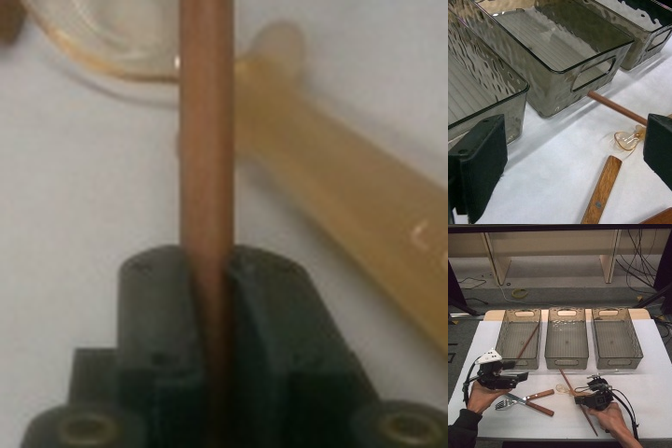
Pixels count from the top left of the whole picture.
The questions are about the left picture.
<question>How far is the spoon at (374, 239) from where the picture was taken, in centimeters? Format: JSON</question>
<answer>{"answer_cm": 10.2}</answer>
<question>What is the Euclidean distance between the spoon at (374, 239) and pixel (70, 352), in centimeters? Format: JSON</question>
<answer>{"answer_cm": 5.7}</answer>
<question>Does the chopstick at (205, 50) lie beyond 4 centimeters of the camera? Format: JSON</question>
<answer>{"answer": true}</answer>
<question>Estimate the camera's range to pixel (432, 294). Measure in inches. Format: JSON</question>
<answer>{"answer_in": 3.8}</answer>
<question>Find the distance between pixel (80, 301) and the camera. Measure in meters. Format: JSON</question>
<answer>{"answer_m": 0.131}</answer>
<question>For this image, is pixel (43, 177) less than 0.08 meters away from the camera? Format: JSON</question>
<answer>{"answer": false}</answer>
